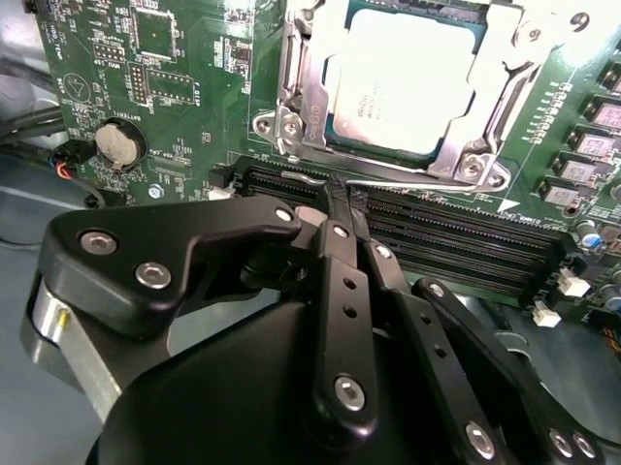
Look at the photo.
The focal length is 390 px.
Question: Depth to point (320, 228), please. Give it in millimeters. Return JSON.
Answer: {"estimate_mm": 118}

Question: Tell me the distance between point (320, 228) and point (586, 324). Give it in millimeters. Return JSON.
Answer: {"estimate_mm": 150}

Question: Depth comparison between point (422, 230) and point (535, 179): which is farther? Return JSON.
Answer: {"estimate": "point (422, 230)"}

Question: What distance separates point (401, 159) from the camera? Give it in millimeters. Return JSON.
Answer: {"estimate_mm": 149}

